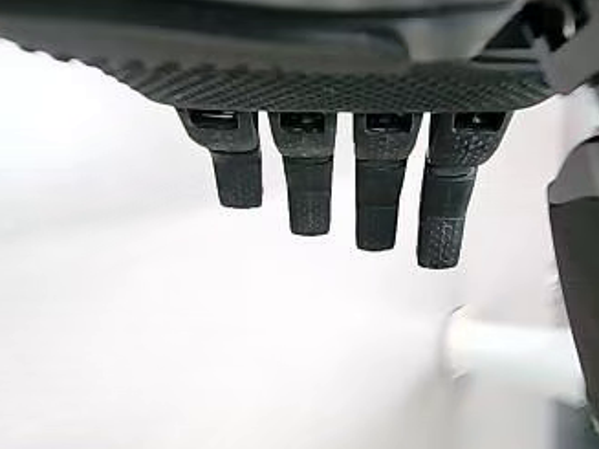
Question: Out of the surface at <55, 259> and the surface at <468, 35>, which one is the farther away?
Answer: surface at <55, 259>

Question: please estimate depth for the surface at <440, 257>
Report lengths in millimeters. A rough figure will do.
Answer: 174

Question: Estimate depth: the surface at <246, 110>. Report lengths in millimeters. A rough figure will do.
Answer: 111

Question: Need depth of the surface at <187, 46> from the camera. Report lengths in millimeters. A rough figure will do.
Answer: 64

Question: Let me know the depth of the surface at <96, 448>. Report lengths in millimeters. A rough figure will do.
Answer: 779

